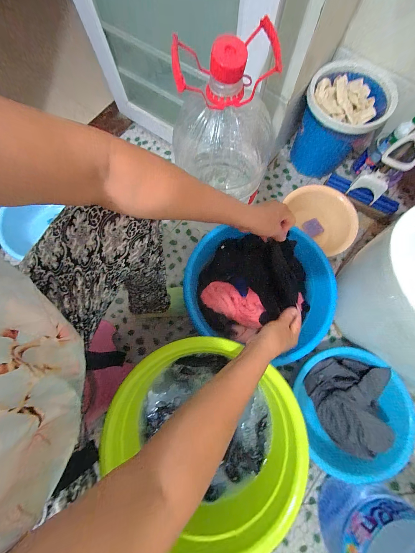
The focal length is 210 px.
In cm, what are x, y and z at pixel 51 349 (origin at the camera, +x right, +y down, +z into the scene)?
(-20.5, 9.6, 27.8)

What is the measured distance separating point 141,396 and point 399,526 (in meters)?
0.622

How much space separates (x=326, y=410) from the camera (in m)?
0.640

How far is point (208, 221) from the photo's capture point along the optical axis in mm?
351

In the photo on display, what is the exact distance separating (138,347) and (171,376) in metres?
0.271

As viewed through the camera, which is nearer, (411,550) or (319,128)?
(411,550)

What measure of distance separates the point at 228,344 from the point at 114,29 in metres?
0.983

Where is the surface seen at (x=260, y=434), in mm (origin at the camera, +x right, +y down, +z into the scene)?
(124, 365, 490)

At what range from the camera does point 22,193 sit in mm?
208

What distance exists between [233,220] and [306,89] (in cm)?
71.3

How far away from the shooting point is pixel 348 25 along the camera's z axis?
68.1 cm

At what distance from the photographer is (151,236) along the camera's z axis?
389 mm

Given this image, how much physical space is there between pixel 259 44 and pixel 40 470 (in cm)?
72.7

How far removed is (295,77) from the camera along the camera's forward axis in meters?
0.598

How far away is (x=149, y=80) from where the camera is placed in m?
0.736

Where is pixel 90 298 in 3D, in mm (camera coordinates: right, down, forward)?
(-199, 37, 361)

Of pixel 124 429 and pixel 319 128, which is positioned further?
pixel 319 128

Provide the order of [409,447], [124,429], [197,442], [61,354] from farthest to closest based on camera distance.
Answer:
[409,447] > [124,429] > [61,354] > [197,442]

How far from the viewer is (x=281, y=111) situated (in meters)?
0.681

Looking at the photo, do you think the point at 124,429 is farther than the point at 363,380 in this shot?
No

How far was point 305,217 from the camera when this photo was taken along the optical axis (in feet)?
2.859

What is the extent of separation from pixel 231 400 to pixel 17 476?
0.230m

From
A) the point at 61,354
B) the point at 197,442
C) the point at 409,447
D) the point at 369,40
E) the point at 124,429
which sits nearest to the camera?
the point at 197,442
